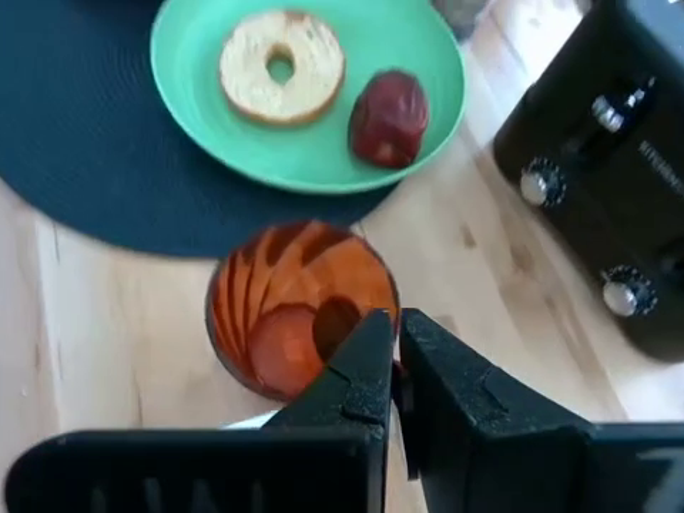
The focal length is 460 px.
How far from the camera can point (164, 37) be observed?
14.43 inches

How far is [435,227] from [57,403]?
285mm

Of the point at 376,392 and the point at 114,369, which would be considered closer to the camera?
the point at 376,392

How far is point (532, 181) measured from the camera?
353 mm

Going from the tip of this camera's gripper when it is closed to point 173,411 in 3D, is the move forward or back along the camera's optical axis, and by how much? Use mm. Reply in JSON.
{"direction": "forward", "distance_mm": 185}

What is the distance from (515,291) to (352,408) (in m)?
0.328

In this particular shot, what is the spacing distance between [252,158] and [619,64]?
0.257 meters

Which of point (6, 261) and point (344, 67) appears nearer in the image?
point (6, 261)

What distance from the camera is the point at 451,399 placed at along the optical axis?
0.213 feet

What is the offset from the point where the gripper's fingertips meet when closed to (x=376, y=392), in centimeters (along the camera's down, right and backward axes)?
(0.2, -1.1, 4.2)

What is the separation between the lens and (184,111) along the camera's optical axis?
35.3 centimetres

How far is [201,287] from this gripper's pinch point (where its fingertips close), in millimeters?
246

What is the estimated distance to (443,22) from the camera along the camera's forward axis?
40.7cm

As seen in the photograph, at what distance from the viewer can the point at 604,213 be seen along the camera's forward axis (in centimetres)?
32.0

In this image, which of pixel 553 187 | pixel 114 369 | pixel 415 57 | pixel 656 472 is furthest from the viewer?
pixel 415 57

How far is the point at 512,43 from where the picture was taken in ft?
1.556

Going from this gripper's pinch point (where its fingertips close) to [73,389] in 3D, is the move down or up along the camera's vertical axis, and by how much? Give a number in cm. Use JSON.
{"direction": "down", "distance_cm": 6.4}

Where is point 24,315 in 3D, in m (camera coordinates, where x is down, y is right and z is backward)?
(0.038, -0.202, -0.304)

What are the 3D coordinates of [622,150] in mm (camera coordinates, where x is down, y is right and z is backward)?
(-69, 182, -290)

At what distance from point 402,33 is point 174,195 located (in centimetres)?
25.3

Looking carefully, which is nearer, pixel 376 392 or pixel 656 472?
pixel 656 472

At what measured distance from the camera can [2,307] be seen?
304mm

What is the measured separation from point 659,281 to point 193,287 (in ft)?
1.042

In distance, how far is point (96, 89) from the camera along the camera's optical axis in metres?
0.376

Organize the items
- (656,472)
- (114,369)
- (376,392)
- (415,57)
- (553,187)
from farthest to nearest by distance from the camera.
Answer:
(415,57) → (553,187) → (114,369) → (376,392) → (656,472)

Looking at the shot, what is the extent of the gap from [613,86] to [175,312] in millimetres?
319

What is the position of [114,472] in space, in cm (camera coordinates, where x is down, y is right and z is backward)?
(1.6, -1.7, -3.5)
